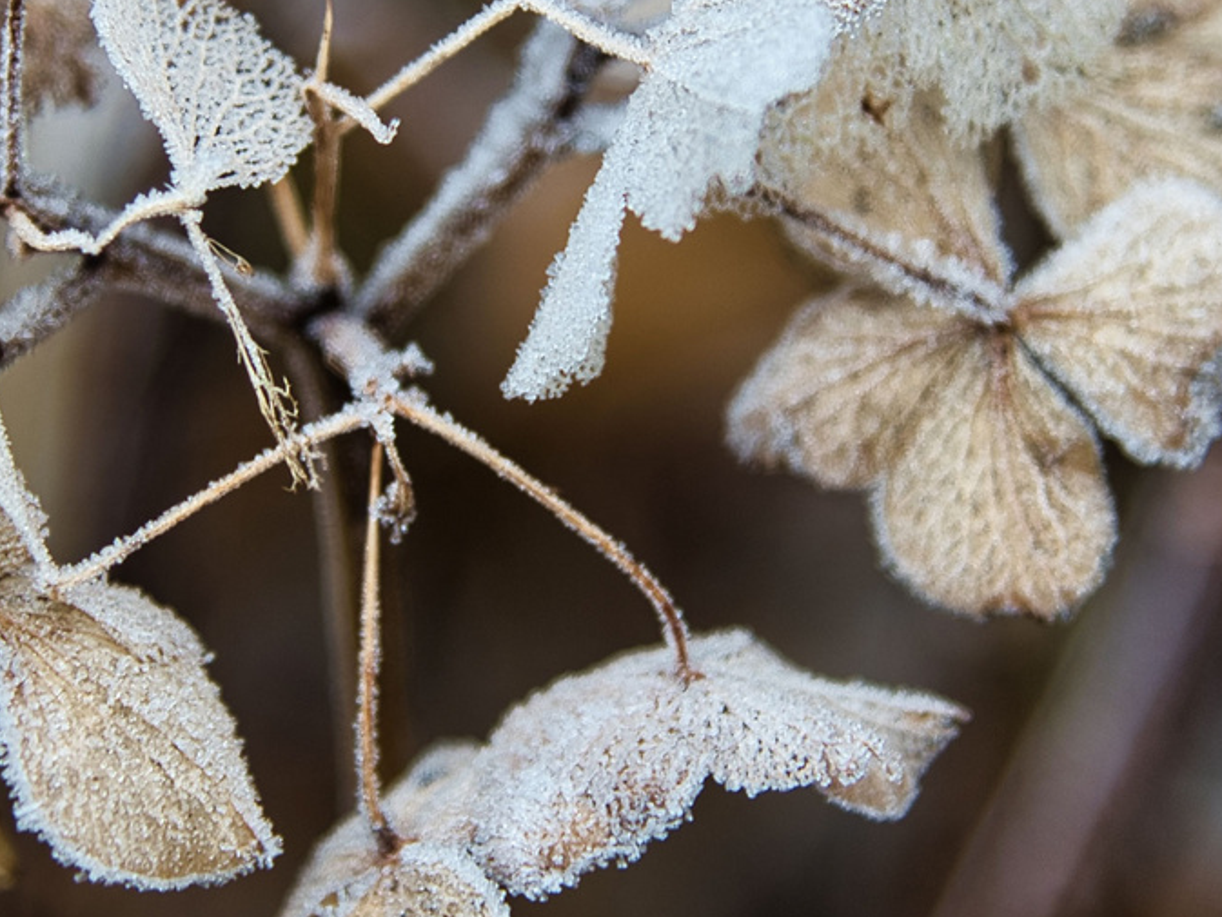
the thin brown stem at column 369, row 663 distance from the dried hydrangea blossom at column 527, row 841 - 0.4 in
depth of the thin brown stem at column 369, row 663 - 4.7 in
depth to the point at column 1168, row 124 - 5.3 in
depth of the dried hydrangea blossom at column 527, row 841 - 4.5 in
